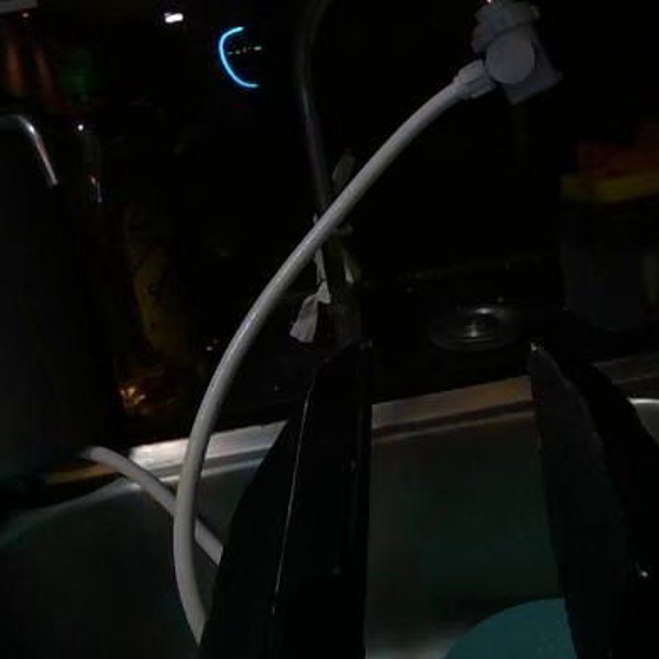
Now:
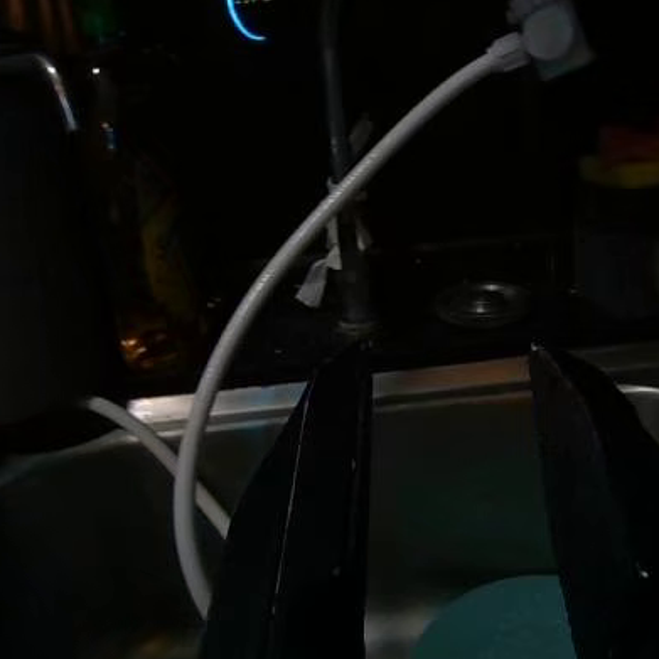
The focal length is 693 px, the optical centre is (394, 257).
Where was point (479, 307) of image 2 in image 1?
[472, 331]
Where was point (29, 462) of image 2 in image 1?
[33, 517]
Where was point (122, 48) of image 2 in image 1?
[107, 103]
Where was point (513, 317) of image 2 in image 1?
[507, 339]
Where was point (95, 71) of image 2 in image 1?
[80, 128]
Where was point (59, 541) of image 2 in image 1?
[66, 595]
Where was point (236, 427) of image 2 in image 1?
[234, 468]
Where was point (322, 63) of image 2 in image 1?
[299, 103]
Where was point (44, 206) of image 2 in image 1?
[36, 261]
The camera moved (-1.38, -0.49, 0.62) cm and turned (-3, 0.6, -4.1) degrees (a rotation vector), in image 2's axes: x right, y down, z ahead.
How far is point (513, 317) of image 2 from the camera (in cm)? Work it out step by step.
Match in image 1: (507, 339)
Lens distortion: small
Corrected for the turn = (507, 339) rotated by (3, -0.6, 4.1) degrees = (494, 310)
Shift in x = 494 - 513 = -19 px
Pixels from centre = 494 - 394 = 100 px
Depth = (focal length × move right - pixels from centre × move ahead) / shift = (693 × (-1.38) - 100 × 0.62) / (-19) = (-956.34 - 62) / (-19) = -1018.34 / (-19) = 53.6 cm
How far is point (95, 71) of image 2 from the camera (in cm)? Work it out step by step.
Match in image 1: (80, 128)
Lens distortion: small
Corrected for the turn = (80, 128) rotated by (3, -0.6, 4.1) degrees = (79, 66)
Shift in x = 79 - 95 = -16 px
Pixels from centre = 79 - 394 = -315 px
Depth = (focal length × move right - pixels from centre × move ahead) / shift = (693 × (-1.38) - (-315) × 0.62) / (-16) = (-956.34 - (-195.3)) / (-16) = -761.04 / (-16) = 47.6 cm
